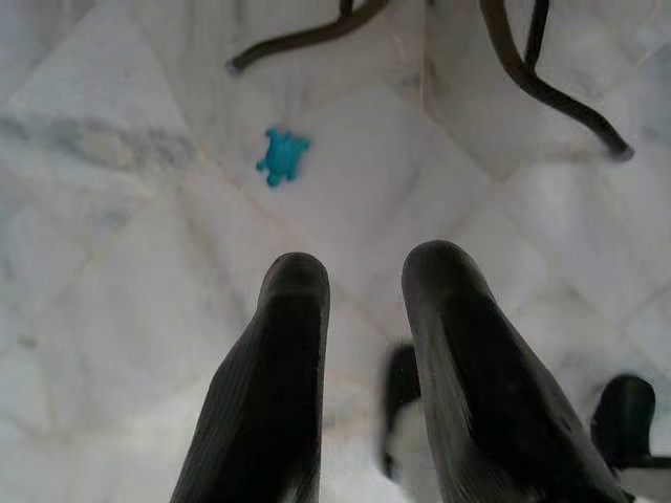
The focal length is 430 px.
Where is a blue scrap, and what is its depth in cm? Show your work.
Position in the image: (281, 155)
Edge pixels: (268, 184), (291, 131)
Apparent size = √((291 − 268)² + (184 − 131)²) = 58 px
Physical size ≈ 9.2 cm
Distance = focal length × physical size ÷ apparent size = 430 × 9.2 ÷ 58 = 68.2 cm
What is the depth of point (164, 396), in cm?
69.7
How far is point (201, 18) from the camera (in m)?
0.727
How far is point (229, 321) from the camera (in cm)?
69.2
